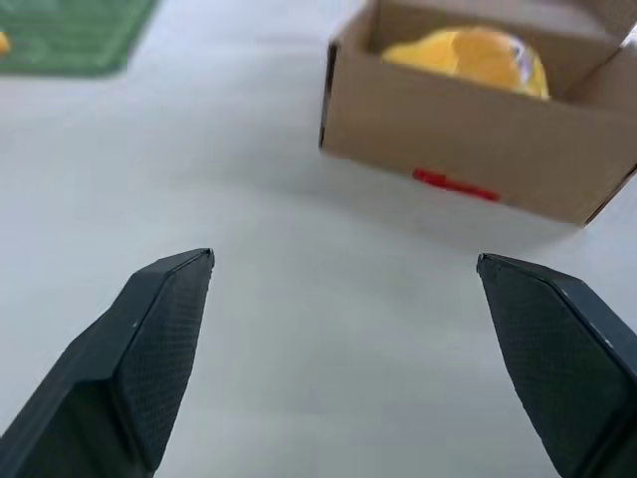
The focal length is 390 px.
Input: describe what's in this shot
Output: Two dark gripper fingers over a pale surface, with a cardboard box holding a yellow item at upper right and part of a green object at upper left.
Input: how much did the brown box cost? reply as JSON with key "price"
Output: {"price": "can't tell from the photo"}
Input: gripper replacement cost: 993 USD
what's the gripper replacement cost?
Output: The gripper replacement cost is 993 USD.
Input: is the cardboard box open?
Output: Yes, it's open.
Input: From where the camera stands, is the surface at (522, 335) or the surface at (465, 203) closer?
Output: Of the surface at (522, 335) and the surface at (465, 203), the shallower in depth is the surface at (522, 335).
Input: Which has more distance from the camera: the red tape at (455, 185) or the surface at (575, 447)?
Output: Depth comparison of the surface at (575, 447) and the red tape at (455, 185): the farther is the red tape at (455, 185).
